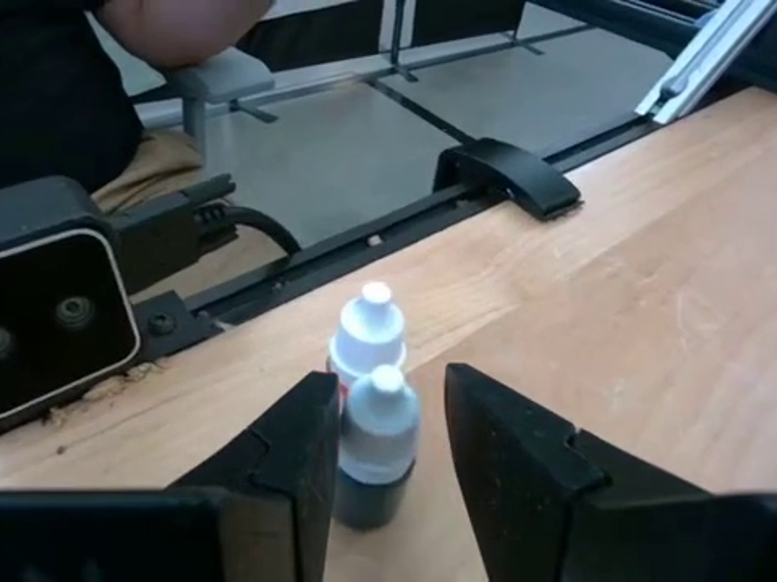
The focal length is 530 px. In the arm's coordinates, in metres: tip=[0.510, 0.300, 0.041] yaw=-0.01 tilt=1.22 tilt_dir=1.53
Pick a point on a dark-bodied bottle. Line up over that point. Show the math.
Dark-bodied bottle: at (376, 469)
Where the gripper would land: (393, 381)
Offset right in the picture ≈ -0.003 m
Offset up in the picture ≈ -0.013 m
Picture right, in the arm's axes = (cos(yaw), sin(yaw)) = (cos(-0.01), sin(-0.01)) = (1.000, -0.010)
Picture up, in the arm's axes = (-sin(yaw), cos(yaw)) = (0.010, 1.000)
Move = offset right · picture right + offset up · picture up = -0.003 · (1.000, -0.010) + (-0.013) · (0.010, 1.000) = (-0.003, -0.013) m
Target = tip + move = (0.510, 0.300) + (-0.003, -0.013) = (0.507, 0.287) m
Distance to move = √((-0.003)² + (-0.013)²) = 0.013 m
Lined up before moving (within 0.02 m)? 0.013 < 0.02, so yes
